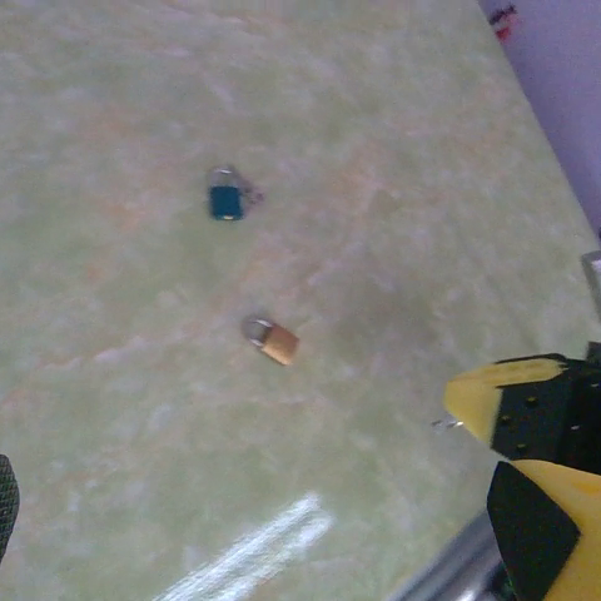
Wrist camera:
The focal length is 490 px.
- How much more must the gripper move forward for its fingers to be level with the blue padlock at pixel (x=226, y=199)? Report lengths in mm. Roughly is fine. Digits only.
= 304
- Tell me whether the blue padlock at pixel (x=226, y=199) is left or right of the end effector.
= left
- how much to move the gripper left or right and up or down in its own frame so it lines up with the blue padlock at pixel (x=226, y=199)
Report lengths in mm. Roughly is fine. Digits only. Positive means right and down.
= [-24, 46]
